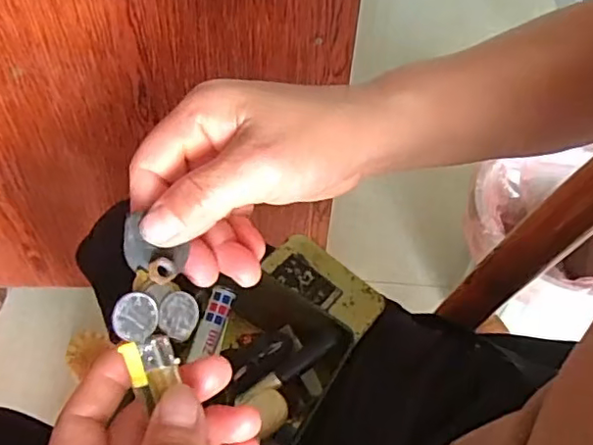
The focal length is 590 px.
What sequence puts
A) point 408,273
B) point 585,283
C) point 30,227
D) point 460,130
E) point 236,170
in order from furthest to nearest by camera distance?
point 408,273, point 30,227, point 585,283, point 460,130, point 236,170

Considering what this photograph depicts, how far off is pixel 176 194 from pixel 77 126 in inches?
17.72

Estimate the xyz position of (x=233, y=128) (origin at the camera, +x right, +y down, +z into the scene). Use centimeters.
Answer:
(-2.6, -3.8, 24.1)

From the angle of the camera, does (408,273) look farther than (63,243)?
Yes

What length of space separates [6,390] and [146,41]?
59.8 centimetres

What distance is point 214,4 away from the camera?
524 millimetres

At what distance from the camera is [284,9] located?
53.2 centimetres

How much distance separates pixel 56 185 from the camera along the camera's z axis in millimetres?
698

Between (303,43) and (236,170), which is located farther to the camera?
(303,43)

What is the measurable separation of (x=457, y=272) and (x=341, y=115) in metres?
0.813

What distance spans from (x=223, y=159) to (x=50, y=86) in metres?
0.434

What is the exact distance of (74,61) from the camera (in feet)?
1.854

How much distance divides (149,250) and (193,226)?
0.023 meters

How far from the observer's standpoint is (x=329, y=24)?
54.4 cm

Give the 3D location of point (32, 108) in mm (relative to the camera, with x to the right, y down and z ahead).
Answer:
(-273, -118, 608)

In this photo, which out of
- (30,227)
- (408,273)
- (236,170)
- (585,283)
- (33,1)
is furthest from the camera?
(408,273)

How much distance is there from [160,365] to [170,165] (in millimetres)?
81

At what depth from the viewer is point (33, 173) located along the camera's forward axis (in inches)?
26.82

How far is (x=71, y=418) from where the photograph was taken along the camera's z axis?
0.721 feet

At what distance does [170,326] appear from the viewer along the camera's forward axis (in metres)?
0.238

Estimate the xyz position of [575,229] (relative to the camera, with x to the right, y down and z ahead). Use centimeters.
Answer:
(20.2, 0.5, 42.8)

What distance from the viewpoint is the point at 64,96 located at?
59.8 centimetres

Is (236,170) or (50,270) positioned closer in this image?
(236,170)
